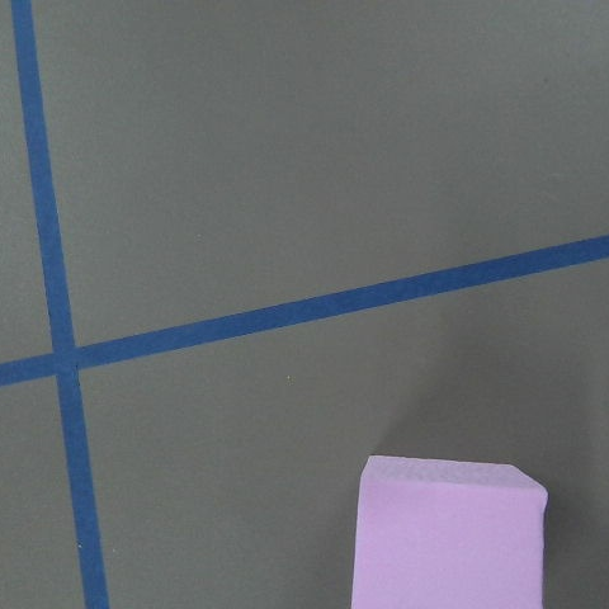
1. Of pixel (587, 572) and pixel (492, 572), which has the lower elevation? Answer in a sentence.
Of pixel (587, 572) and pixel (492, 572), pixel (587, 572) is lower.
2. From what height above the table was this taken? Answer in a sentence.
The camera is 26 centimetres above the table.
